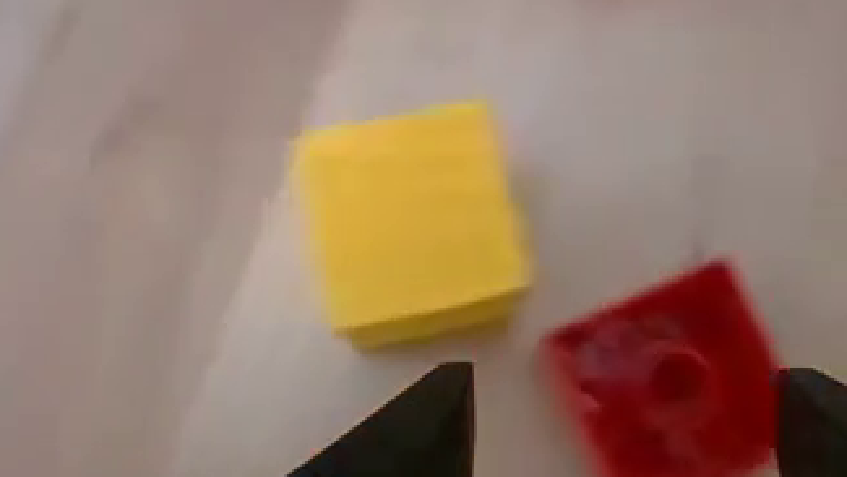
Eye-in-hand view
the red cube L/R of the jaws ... right
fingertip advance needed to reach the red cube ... 1.8 cm
